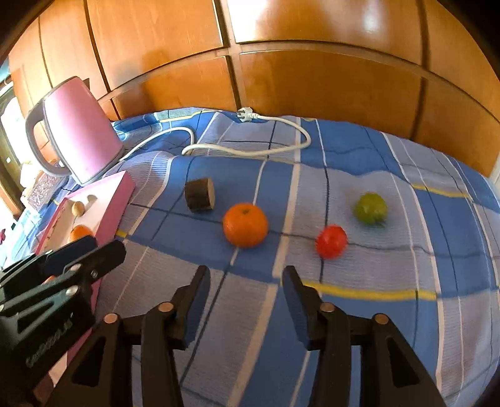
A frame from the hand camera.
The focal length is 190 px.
[request] Sliding the green fruit @ (x=371, y=208) straight sideways out of the frame, which way is the shorter trip, right or left?
[reply] right
[request] If this photo is mirrored horizontally, which side of the orange @ (x=245, y=224) will the red tomato-like fruit @ (x=331, y=242) be on, right or left?
[reply] left
[request] Turn this photo 90° to the right: does the dark cut cylinder @ (x=200, y=194) end up below or above the red tomato-like fruit @ (x=331, y=242)?
[reply] above
[request] Is the orange @ (x=245, y=224)'s center x pixel coordinate less than the green fruit @ (x=371, y=208)'s?
[reply] yes
